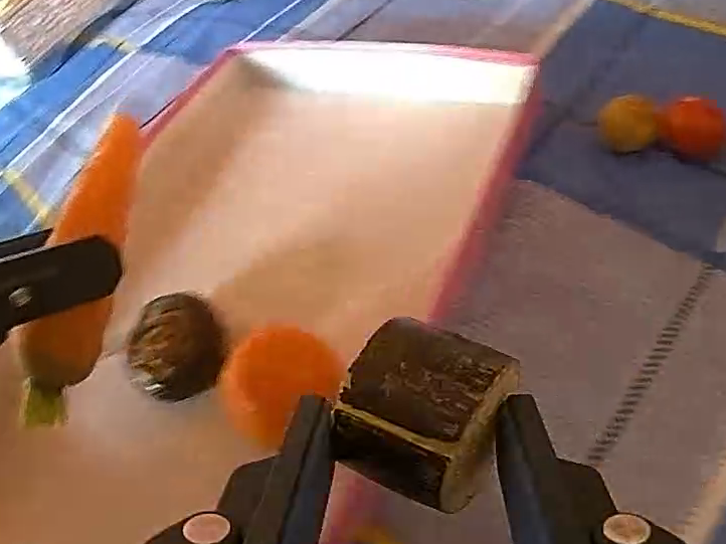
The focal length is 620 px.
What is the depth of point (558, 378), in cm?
20.2
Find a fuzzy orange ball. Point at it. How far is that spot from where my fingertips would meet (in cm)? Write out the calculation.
Where the fingertips would meet: at (419, 415), depth ≈ 12.9 cm
Fuzzy orange ball: at (278, 375), depth ≈ 18.7 cm
Ahead = object depth - fingertip depth = 18.7 - 12.9 = 5.8 cm
Right of the fingertips ≈ -4.4 cm
Down from the fingertips ≈ 0.4 cm
Distance = √(ahead² + right² + down²) = √(5.8² + (-4.4)² + 0.4²) = 7.3 cm
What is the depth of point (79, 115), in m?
0.429
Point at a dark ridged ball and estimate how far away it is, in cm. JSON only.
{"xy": [174, 347], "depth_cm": 21.4}
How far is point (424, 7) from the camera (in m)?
0.384
